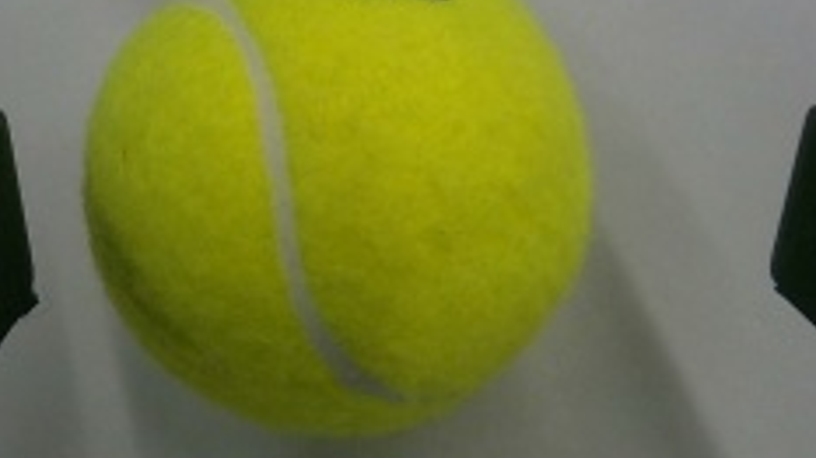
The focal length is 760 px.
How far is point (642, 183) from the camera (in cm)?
13.8
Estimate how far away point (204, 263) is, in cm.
7.9
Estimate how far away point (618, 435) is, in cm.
12.1
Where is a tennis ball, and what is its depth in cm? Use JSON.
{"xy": [341, 180], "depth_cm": 7.5}
